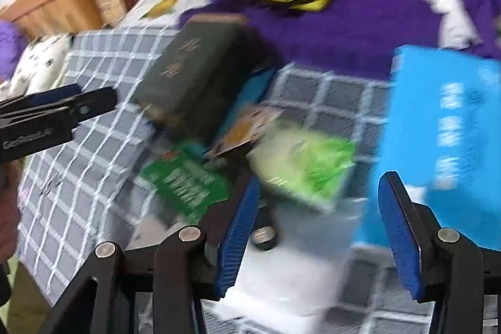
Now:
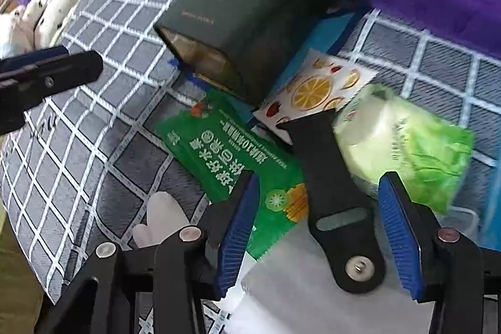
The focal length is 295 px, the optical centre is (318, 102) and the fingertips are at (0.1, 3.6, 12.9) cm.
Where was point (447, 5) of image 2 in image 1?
[336, 50]
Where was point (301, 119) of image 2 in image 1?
[231, 151]
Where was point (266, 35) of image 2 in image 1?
[207, 98]
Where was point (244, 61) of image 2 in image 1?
[193, 119]
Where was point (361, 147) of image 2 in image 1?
[268, 164]
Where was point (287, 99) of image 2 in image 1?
[226, 140]
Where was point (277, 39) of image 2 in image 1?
[216, 99]
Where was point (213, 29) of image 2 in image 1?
[168, 100]
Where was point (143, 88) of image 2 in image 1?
[127, 146]
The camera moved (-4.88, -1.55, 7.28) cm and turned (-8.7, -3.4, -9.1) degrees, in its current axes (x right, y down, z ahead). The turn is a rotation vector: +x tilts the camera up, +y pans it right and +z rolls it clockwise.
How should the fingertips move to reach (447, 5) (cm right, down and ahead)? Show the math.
In image 1: (336, 50)
Lens distortion: too large to triangulate
Depth ≈ 18.6 cm
Right of the camera ≈ 9.1 cm
Down from the camera ≈ -6.9 cm
Offset = (right, down, depth) - fingertips = (9.1, -6.9, 18.6) - (0.1, 3.6, 12.9) = (9.0, -10.5, 5.7) cm
Between the fingers? no
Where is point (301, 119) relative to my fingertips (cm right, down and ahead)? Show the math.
In image 1: (231, 151)
Lens distortion: too large to triangulate
Depth ≈ 15.4 cm
Right of the camera = (x - centre x) × depth / focal length = (301 - 318) × 15.4 / 295 = -0.9 cm
Down from the camera = (y - centre y) × depth / focal length = (119 - 102) × 15.4 / 295 = 0.9 cm
Offset = (right, down, depth) - fingertips = (-0.9, 0.9, 15.4) - (0.1, 3.6, 12.9) = (-1.0, -2.7, 2.5) cm
Between the fingers? no
